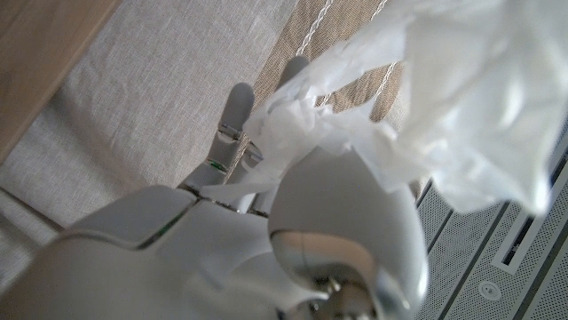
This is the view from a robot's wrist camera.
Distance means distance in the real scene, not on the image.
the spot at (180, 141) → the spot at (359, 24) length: 472 millimeters.
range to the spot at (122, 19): 344 millimeters.
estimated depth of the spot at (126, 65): 353 millimeters.
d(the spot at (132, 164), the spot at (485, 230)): 1465 millimeters.
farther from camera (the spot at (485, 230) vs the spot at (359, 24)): The spot at (485, 230).
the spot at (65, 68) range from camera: 320 millimeters.
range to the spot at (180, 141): 393 millimeters.
